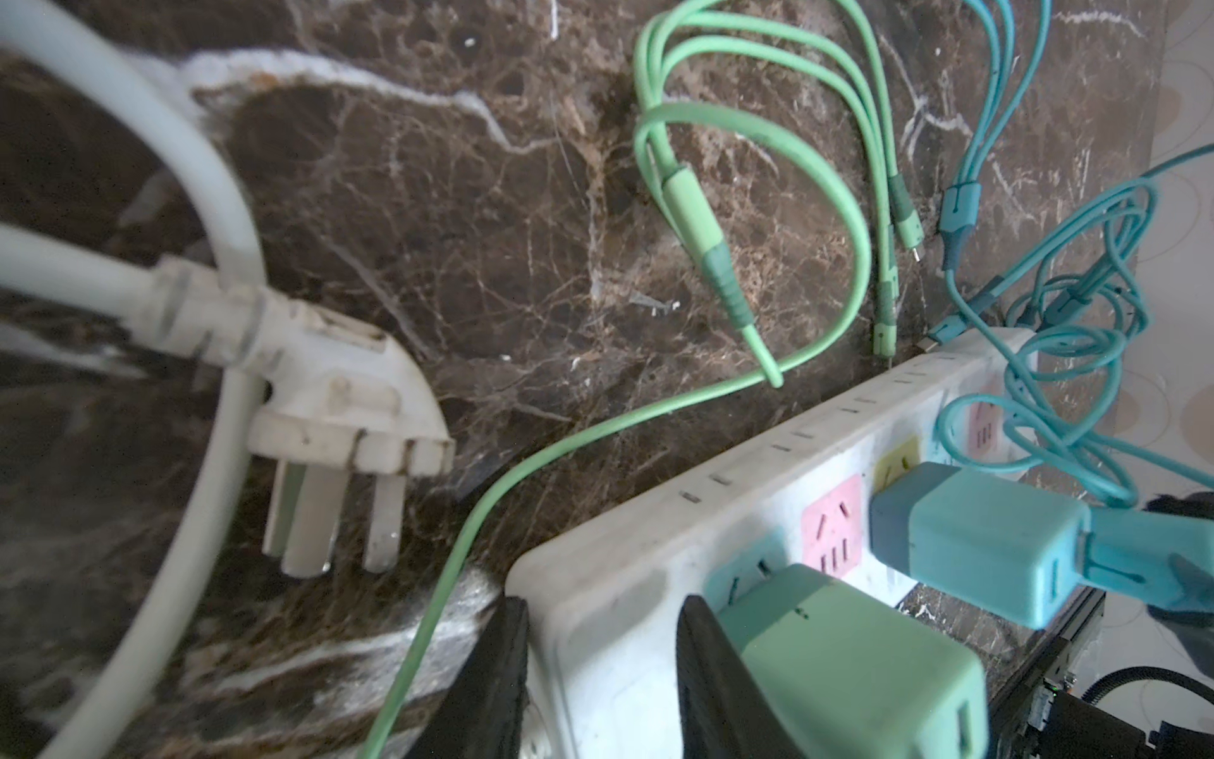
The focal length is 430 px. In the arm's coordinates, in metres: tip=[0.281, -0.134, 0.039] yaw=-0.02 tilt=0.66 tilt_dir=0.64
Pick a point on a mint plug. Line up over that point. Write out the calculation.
Mint plug: at (854, 663)
Going straight down, the gripper lands at: (602, 619)
Gap right in the image ≈ 0.042 m
Gap up in the image ≈ -0.006 m
Image right, in the arm's axes = (cos(yaw), sin(yaw)) = (cos(-0.02), sin(-0.02)) = (1.000, -0.020)
Image up, in the arm's axes = (-sin(yaw), cos(yaw)) = (0.020, 1.000)
Move = gap right · image right + gap up · image up = 0.042 · (1.000, -0.020) + (-0.006) · (0.020, 1.000) = (0.042, -0.007) m
New position = tip + move = (0.281, -0.134) + (0.042, -0.007) = (0.323, -0.141) m
Distance to move = √(0.042² + (-0.007)²) = 0.043 m
Lined up already (within 0.02 m)? 0.043 ≥ 0.02, so no
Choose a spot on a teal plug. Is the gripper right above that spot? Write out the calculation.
Teal plug: at (979, 538)
Going straight down, the gripper lands at: (602, 619)
Gap right in the image ≈ 0.119 m
Gap up in the image ≈ -0.001 m
Image right, in the arm's axes = (cos(yaw), sin(yaw)) = (cos(-0.02), sin(-0.02)) = (1.000, -0.020)
Image up, in the arm's axes = (-sin(yaw), cos(yaw)) = (0.020, 1.000)
Move = gap right · image right + gap up · image up = 0.119 · (1.000, -0.020) + (-0.001) · (0.020, 1.000) = (0.119, -0.003) m
New position = tip + move = (0.281, -0.134) + (0.119, -0.003) = (0.400, -0.137) m
Distance to move = √(0.119² + (-0.003)²) = 0.119 m
Lined up (within 0.02 m)? 0.119 ≥ 0.02, so no
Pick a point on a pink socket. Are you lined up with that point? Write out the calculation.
Pink socket: at (833, 525)
Going straight down, the gripper lands at: (602, 619)
Gap right in the image ≈ 0.090 m
Gap up in the image ≈ 0.000 m
Image right, in the arm's axes = (cos(yaw), sin(yaw)) = (cos(-0.02), sin(-0.02)) = (1.000, -0.020)
Image up, in the arm's axes = (-sin(yaw), cos(yaw)) = (0.020, 1.000)
Move = gap right · image right + gap up · image up = 0.090 · (1.000, -0.020) + 0.000 · (0.020, 1.000) = (0.090, -0.002) m
New position = tip + move = (0.281, -0.134) + (0.090, -0.002) = (0.371, -0.136) m
Distance to move = √(0.090² + (-0.002)²) = 0.090 m
Lined up (within 0.02 m)? 0.090 ≥ 0.02, so no
